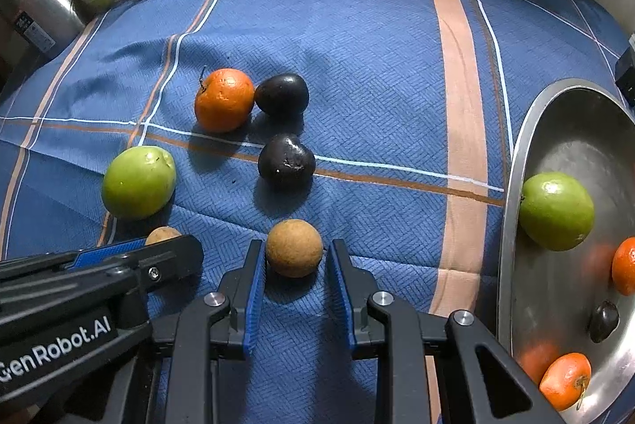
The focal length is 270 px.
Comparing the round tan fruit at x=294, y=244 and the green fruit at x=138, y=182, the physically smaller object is the round tan fruit.
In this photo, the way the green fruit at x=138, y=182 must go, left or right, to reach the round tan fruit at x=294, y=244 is right.
